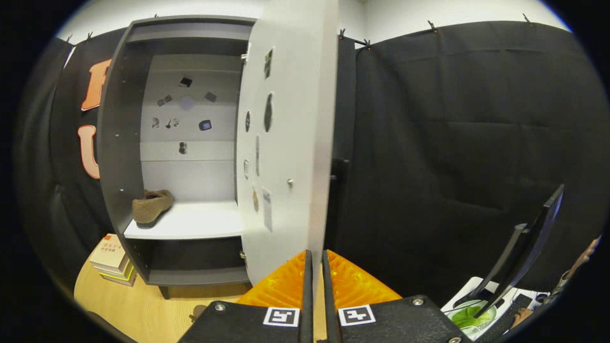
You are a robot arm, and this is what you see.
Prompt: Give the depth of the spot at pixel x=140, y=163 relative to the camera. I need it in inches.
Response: 21.5

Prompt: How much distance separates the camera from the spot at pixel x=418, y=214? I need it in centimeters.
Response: 84.8

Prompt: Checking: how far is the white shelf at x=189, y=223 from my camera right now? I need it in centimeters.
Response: 49.2

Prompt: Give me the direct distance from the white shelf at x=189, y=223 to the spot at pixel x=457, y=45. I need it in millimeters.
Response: 1219

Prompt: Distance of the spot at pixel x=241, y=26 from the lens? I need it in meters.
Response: 0.380

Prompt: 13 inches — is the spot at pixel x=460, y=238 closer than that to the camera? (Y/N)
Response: N

